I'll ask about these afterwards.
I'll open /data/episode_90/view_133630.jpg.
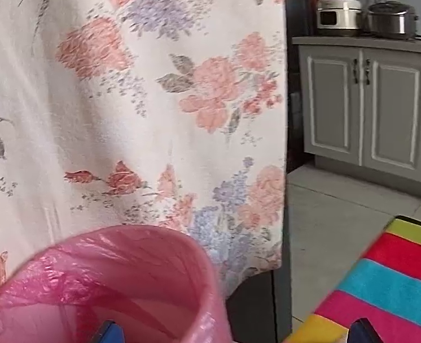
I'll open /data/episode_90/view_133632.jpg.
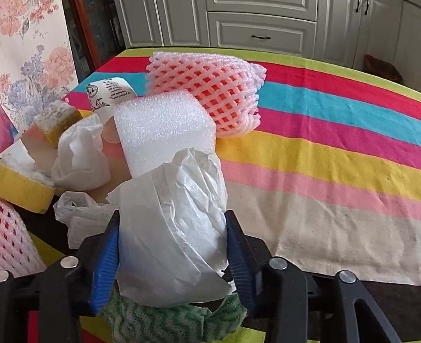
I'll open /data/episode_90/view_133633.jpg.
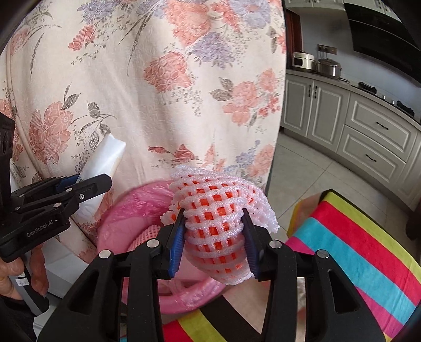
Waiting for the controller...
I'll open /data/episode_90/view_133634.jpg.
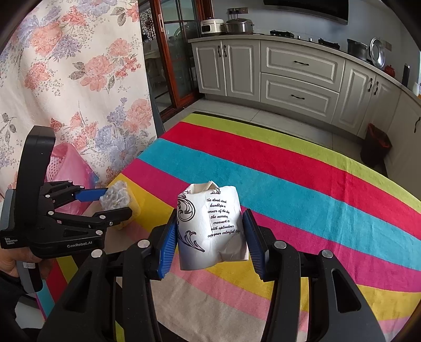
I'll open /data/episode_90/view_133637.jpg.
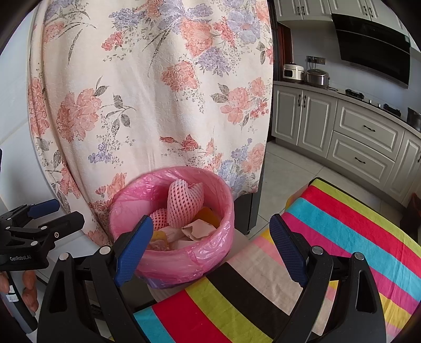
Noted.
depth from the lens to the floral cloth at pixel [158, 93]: 30.0 cm.
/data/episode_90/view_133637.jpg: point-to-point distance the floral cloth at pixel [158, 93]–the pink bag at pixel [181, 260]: 31.6 cm.
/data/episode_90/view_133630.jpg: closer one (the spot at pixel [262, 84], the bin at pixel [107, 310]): The bin at pixel [107, 310].
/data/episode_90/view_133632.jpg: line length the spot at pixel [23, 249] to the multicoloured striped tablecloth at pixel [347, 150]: 29.2 cm.
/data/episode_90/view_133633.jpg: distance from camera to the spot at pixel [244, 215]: 9.5 cm.
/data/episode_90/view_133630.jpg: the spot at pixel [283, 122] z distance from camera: 62.0 cm.
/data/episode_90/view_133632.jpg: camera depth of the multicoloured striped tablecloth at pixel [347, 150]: 21.6 cm.
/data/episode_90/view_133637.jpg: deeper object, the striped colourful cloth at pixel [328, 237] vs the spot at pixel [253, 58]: The spot at pixel [253, 58].
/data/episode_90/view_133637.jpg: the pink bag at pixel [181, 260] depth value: 19.4 cm.
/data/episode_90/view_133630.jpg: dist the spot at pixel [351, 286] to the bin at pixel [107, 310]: 30.9 cm.
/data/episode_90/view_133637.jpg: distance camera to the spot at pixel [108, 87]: 23.9 cm.
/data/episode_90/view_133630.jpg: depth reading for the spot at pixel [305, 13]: 209.1 cm.
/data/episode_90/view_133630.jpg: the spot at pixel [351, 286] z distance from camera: 34.2 cm.
